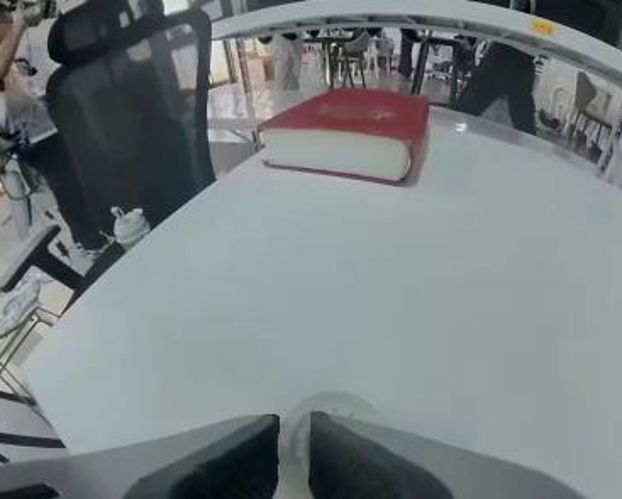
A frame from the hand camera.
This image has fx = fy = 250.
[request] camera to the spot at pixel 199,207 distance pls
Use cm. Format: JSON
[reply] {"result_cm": 27}
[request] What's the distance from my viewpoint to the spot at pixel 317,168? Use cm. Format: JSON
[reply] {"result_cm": 30}
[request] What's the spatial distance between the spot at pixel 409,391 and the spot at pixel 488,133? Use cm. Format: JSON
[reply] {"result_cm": 122}
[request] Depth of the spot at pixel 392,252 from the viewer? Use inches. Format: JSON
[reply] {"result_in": 8}
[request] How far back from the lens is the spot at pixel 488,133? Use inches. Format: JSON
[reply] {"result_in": 37}
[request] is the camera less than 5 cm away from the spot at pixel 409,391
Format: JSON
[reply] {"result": false}
